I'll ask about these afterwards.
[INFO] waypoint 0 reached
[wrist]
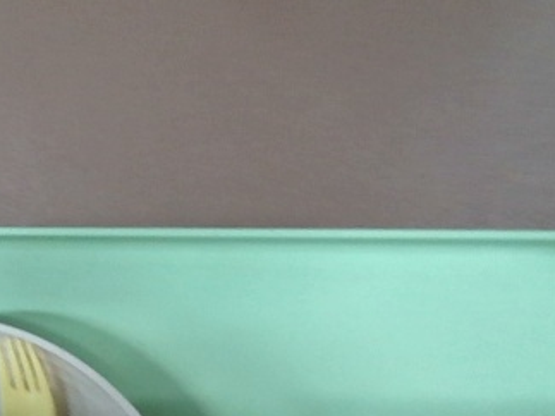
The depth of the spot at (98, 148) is 10.5 inches.
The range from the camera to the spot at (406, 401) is 9.9 inches.
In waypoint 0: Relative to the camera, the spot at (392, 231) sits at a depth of 10.0 inches.
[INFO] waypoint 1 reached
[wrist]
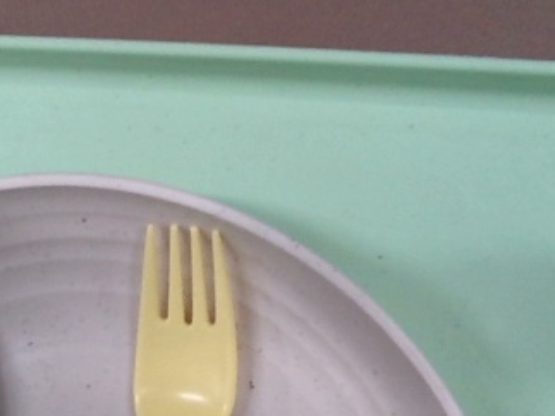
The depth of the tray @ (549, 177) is 6.6 inches.
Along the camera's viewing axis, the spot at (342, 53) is 6.2 inches out.
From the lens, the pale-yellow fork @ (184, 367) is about 5.9 inches away.
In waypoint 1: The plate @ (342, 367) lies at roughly 6.1 inches from the camera.
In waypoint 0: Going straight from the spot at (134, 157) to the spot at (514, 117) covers 5.7 inches.
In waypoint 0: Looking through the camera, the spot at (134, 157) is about 10.5 inches away.
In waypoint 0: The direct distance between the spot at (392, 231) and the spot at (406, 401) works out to 2.5 inches.
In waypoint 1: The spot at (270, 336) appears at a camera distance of 6.2 inches.
